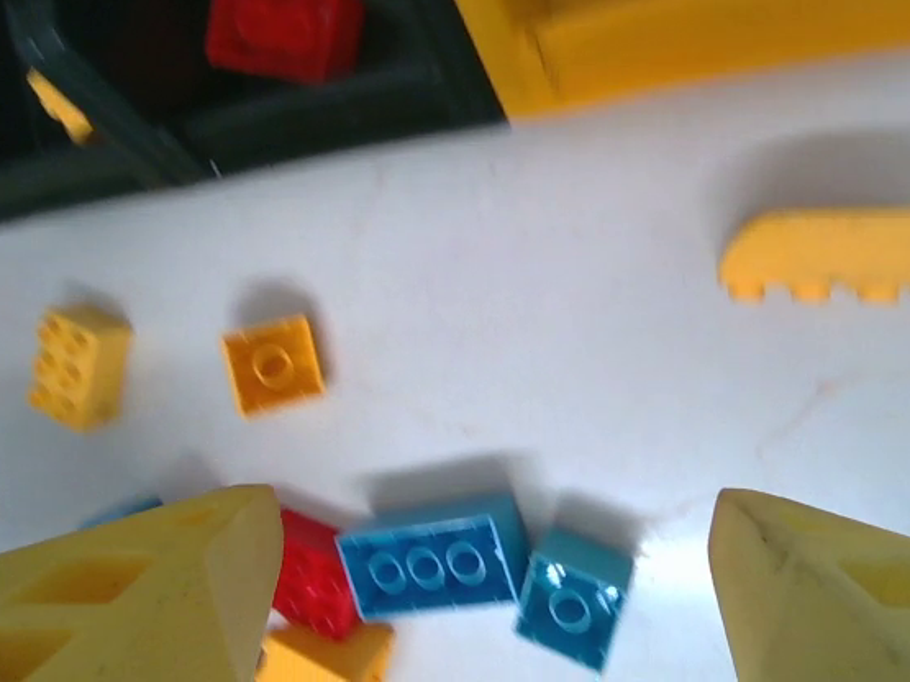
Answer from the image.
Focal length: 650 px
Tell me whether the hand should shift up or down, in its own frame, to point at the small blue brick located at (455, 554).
down
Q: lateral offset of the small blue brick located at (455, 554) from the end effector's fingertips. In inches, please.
left by 0.5in
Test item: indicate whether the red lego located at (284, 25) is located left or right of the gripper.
left
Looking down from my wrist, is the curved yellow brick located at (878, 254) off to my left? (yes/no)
no
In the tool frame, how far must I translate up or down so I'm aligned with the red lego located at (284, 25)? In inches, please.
up by 2.1in
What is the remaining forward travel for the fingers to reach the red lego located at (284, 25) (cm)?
16.2cm
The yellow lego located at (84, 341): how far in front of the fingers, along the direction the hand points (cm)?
16.1cm
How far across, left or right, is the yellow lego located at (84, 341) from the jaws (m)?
left by 0.174m
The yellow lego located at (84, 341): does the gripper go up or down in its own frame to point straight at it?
down
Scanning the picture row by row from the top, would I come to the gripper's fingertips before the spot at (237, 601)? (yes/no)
yes
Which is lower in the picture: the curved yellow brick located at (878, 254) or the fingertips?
the fingertips
